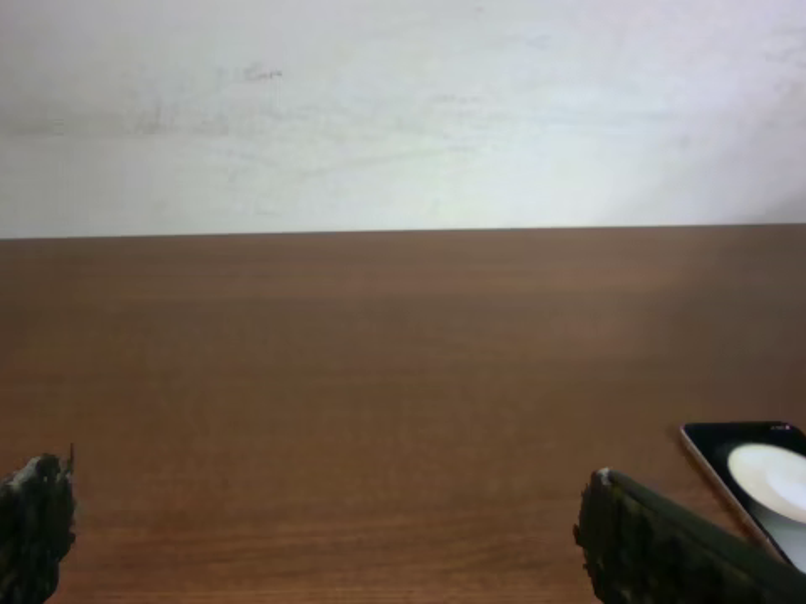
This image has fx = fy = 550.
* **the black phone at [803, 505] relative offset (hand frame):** right 25.3 centimeters; down 15.5 centimeters; forward 14.3 centimeters
